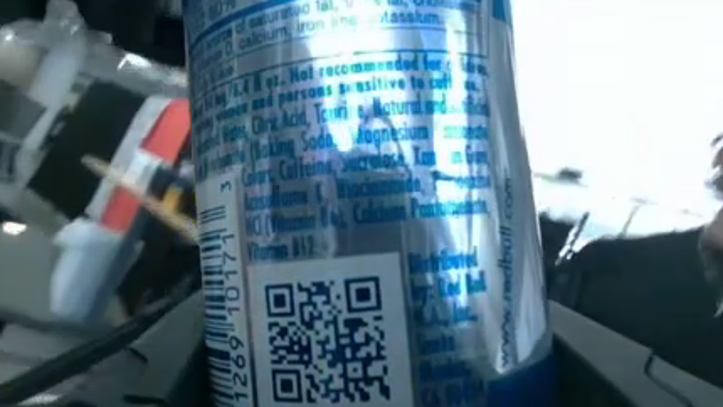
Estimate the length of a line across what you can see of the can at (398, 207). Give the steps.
Real span ≈ 4.6 cm
Edges: (201, 220), (532, 199)
Apparent span = √((532 - 201)² + (220 - 199)²) = 332 px
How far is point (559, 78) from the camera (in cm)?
326.6
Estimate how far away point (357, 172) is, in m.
0.07
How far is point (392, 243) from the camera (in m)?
0.07
